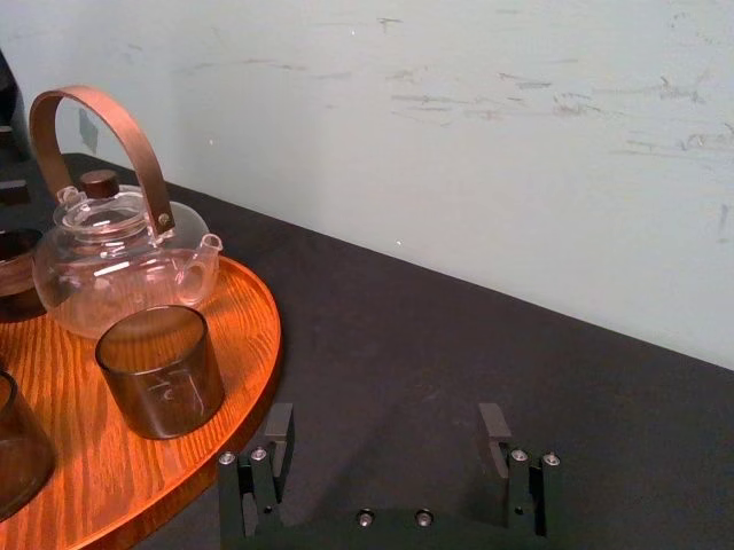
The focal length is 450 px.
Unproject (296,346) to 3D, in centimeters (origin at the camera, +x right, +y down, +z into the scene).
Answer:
(-5.9, 5.2, 36.6)

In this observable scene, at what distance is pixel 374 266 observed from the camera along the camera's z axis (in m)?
0.470

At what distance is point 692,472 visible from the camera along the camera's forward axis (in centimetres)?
26.4

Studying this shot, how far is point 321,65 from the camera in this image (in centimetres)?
43.5

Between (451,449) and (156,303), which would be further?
(156,303)

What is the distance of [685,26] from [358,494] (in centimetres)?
34.0

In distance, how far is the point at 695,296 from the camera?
339mm

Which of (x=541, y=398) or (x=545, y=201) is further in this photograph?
(x=545, y=201)

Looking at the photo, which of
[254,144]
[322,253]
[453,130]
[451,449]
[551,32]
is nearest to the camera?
[451,449]

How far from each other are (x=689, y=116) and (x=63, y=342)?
1.625 ft

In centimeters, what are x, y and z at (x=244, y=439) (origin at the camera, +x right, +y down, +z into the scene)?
(-7.9, 9.9, 28.4)

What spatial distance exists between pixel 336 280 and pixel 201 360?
0.631 ft

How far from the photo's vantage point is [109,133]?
0.754 metres

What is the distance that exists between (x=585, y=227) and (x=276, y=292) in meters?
0.277

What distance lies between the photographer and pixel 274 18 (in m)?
0.442

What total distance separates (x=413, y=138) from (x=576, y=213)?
157mm

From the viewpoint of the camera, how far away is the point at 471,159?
0.391m

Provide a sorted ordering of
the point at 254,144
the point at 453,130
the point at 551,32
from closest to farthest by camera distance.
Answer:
the point at 551,32 → the point at 453,130 → the point at 254,144

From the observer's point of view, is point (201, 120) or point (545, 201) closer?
point (545, 201)

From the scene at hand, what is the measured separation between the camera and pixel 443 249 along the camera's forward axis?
0.451 m

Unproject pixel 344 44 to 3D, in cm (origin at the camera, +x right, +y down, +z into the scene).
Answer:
(-2.3, -21.7, 40.9)

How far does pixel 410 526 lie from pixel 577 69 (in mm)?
320

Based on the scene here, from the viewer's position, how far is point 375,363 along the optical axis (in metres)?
0.347
